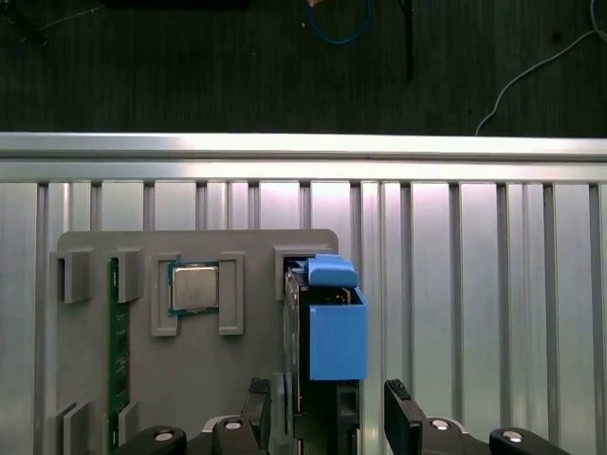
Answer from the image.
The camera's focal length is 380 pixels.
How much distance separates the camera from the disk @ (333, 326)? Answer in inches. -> 5.1 in
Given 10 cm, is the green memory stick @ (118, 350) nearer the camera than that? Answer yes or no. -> no
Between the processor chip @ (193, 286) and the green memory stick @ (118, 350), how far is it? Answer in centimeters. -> 6.5 cm
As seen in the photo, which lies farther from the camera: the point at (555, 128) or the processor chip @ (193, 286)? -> the point at (555, 128)
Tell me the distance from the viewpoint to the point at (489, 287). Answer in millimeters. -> 296 mm
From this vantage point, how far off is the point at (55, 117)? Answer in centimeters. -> 108.0 cm
